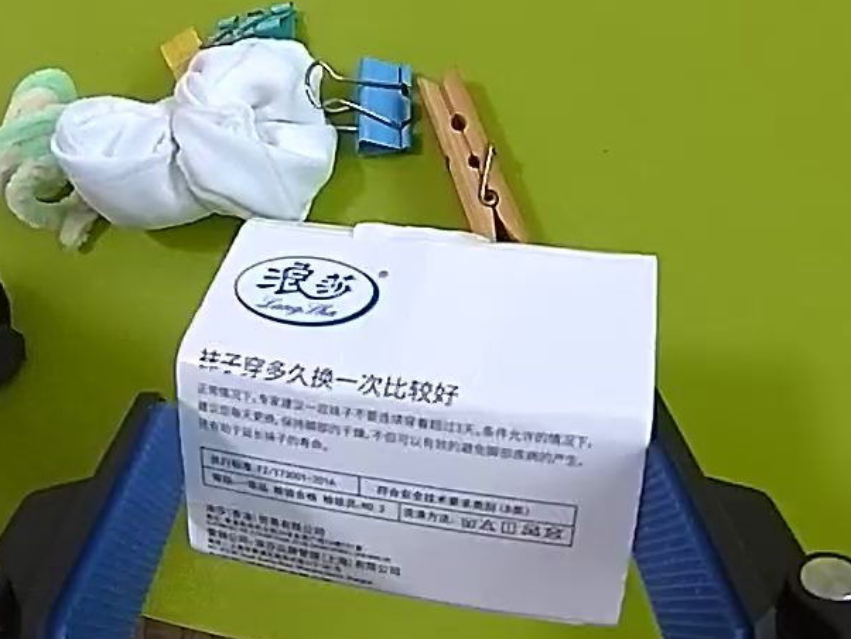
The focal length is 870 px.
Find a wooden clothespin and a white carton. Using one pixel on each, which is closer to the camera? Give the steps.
Wooden clothespin: at (464, 142), depth ≈ 22.0 cm
White carton: at (402, 410), depth ≈ 10.9 cm
Comparison: 10.9 < 22.0
Closer to the camera: white carton
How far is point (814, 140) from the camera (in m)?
0.207
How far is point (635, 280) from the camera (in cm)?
12.1
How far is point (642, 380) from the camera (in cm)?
10.7
